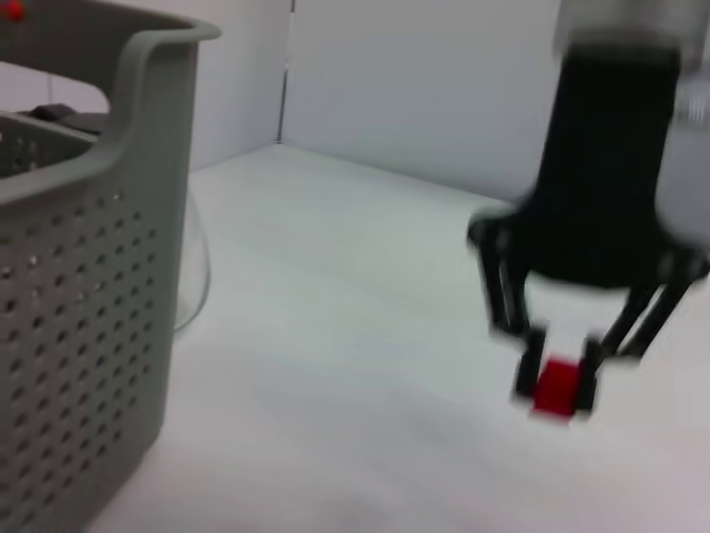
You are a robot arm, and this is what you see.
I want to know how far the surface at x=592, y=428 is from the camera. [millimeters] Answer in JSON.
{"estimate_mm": 389}
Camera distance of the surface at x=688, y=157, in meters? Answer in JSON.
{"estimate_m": 0.737}
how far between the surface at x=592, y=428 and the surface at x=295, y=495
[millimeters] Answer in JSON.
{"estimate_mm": 183}
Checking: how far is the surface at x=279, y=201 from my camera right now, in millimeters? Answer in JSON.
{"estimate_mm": 669}
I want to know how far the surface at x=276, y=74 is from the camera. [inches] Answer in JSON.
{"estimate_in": 32.3}
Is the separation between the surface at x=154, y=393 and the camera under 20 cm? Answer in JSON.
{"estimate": false}
